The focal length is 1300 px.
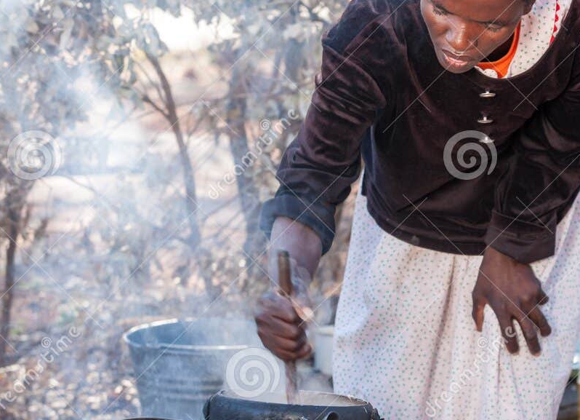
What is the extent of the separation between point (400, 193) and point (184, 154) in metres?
1.95

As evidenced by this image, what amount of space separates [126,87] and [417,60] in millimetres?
2094

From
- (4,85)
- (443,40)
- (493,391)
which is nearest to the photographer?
(443,40)

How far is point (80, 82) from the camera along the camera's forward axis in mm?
5099

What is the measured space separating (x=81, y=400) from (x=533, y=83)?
2986 millimetres

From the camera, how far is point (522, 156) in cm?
338

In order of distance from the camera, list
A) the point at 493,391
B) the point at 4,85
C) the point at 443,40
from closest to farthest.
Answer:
1. the point at 443,40
2. the point at 493,391
3. the point at 4,85

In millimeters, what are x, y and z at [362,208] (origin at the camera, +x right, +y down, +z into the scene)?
(208, -4, 3731)

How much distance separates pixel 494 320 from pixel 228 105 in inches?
82.2

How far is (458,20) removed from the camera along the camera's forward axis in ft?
9.42

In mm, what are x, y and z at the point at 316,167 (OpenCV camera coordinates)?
(68, -109, 3321)

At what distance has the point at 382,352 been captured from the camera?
12.0 ft

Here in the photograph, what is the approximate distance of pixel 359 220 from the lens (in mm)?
3727

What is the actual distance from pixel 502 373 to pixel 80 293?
2.79m

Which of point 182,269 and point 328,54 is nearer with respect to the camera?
point 328,54

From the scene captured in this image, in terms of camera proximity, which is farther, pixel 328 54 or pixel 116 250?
pixel 116 250

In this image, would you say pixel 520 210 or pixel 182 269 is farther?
pixel 182 269

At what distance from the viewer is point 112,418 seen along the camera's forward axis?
5.33 metres

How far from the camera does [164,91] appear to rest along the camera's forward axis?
5550 mm

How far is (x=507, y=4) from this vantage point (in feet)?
9.35

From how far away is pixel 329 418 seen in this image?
2.78 meters

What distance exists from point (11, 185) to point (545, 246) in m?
2.58

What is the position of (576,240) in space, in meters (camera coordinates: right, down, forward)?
(0.80, 0.08, 3.59)
